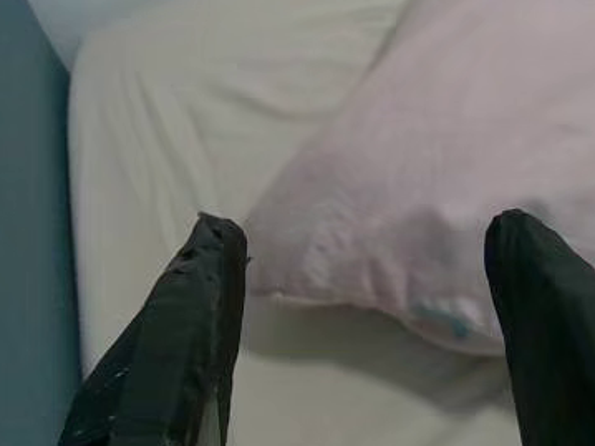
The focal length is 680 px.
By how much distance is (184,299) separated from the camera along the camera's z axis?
0.079 metres

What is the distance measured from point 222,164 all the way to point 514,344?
0.569 metres

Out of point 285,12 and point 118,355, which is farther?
point 285,12

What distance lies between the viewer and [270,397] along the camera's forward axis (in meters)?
0.468

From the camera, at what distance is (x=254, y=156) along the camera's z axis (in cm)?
64.5

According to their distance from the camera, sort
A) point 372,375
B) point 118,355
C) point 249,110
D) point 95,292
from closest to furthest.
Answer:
point 118,355 < point 372,375 < point 95,292 < point 249,110

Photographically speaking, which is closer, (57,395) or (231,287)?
(231,287)

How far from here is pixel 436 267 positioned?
0.369 meters

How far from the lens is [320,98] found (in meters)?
0.683

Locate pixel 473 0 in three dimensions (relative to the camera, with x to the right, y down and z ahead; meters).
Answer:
(0.119, -0.150, 0.446)

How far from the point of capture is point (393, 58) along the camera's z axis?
0.444 m

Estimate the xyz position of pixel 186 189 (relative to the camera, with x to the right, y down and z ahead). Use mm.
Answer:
(-104, -31, 637)

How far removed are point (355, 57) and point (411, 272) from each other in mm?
398

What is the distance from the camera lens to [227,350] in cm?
8.6

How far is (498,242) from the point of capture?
0.346ft

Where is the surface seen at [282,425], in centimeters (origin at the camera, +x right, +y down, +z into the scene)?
(-1.0, 13.3, 45.4)

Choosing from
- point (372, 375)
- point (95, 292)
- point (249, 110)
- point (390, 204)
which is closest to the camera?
point (390, 204)

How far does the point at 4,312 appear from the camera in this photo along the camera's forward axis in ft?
1.503

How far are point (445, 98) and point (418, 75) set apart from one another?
28mm

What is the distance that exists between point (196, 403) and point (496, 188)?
31.2 centimetres

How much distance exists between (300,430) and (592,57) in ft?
0.954

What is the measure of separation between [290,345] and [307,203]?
12.5 centimetres

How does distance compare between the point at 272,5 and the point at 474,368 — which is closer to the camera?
the point at 474,368
